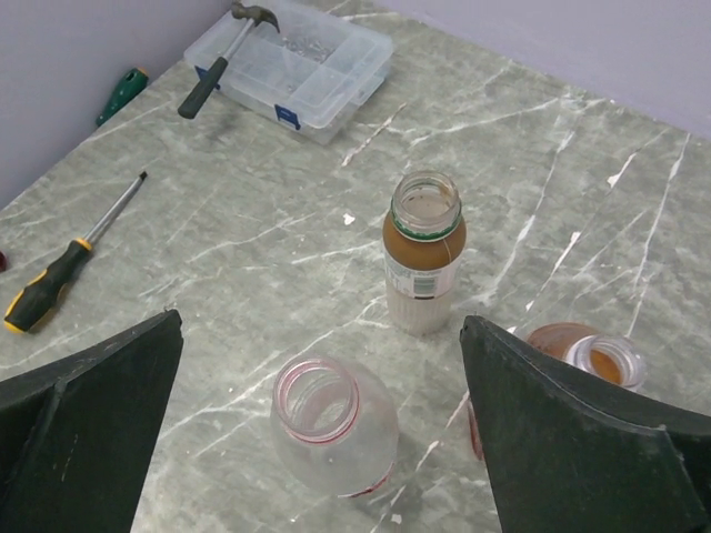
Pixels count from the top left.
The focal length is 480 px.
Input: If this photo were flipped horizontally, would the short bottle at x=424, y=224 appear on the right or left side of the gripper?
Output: left
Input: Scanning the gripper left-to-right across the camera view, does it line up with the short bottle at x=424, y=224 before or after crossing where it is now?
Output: after
